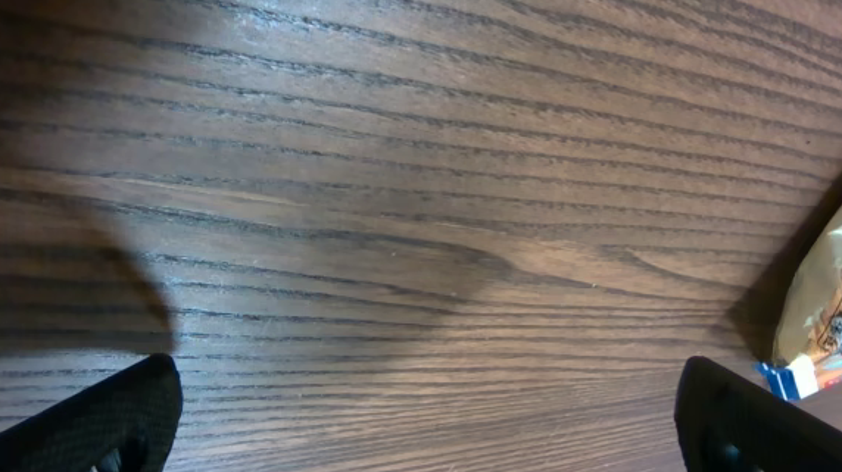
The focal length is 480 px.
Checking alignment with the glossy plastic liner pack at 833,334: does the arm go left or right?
To center on the glossy plastic liner pack at 833,334, the arm must translate right.
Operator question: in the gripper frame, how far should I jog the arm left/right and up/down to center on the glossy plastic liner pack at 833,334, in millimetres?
In the end effector's frame, pointing the fingers straight at the glossy plastic liner pack at 833,334 calls for a shift of 189 mm to the right and 73 mm down.
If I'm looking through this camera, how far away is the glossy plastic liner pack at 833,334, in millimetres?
The camera sees the glossy plastic liner pack at 833,334 at a depth of 216 mm.
